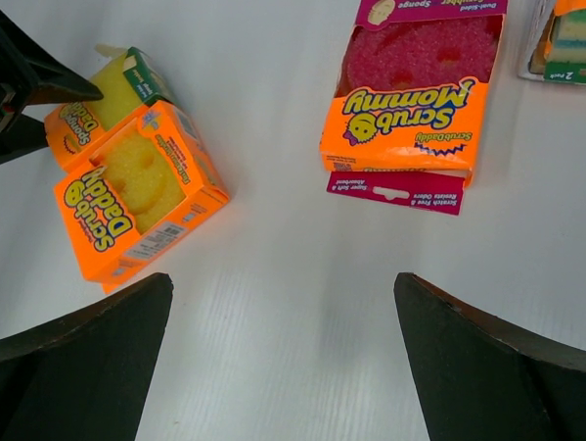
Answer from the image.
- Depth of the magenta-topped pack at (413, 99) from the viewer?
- 10.3 inches.
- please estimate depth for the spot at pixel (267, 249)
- 12.4 inches.
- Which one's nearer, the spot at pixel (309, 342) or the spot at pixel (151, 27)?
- The spot at pixel (309, 342).
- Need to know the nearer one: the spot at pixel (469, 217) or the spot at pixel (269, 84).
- The spot at pixel (469, 217).
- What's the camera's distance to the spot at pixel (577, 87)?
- 10.7 inches.
